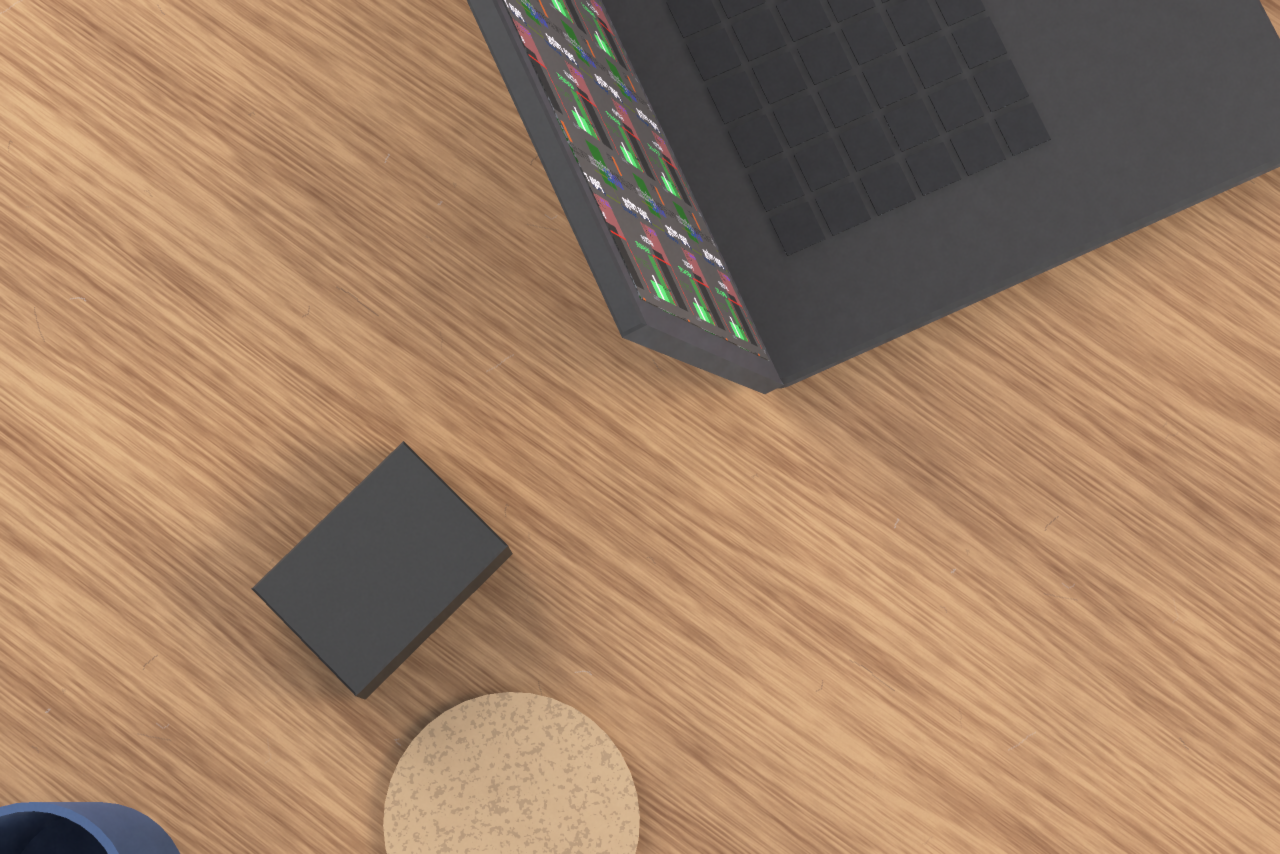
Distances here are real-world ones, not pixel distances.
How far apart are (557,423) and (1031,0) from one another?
0.25 metres

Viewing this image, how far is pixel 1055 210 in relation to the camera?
2.721 feet

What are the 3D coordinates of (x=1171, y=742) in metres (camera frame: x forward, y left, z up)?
(0.807, -0.197, -0.117)

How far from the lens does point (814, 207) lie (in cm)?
83.0

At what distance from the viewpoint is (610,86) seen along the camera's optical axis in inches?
29.77

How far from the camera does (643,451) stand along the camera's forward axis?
0.83m

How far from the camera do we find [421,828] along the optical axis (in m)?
0.80

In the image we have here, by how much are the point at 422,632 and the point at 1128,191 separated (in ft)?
1.03

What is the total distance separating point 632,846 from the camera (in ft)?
2.62

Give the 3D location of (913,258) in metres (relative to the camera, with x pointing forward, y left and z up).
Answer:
(0.826, -0.104, 0.064)

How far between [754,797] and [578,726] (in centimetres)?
7.0

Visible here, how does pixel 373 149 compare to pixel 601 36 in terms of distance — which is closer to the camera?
pixel 601 36

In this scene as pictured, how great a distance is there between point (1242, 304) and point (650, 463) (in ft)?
0.77

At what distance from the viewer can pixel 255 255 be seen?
2.758 ft

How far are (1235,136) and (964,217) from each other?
109mm

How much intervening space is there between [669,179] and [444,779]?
9.23 inches

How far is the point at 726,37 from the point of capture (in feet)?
2.76

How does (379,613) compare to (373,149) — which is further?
(373,149)

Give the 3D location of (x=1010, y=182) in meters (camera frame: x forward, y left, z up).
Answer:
(0.831, -0.141, 0.093)

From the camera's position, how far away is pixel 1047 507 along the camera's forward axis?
822 mm
